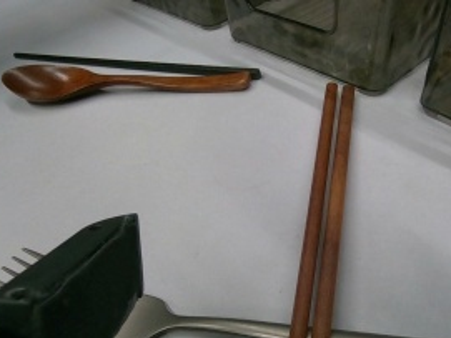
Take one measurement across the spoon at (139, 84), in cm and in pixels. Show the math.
Physical size ≈ 17.8 cm
Opposite edges: (4, 84), (248, 84)
Size in pixels = 248 − 4 = 244 px
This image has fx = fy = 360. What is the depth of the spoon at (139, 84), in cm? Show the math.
Depth = focal length × physical size / size in pixels = 360 × 17.8 / 244 = 26.3 cm
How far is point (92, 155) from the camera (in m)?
0.220
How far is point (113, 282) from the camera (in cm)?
7.3
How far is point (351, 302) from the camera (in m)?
0.141
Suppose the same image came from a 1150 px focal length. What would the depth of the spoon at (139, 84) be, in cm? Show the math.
Depth = focal length × physical size / size in pixels = 1150 × 17.8 / 244 = 83.9 cm
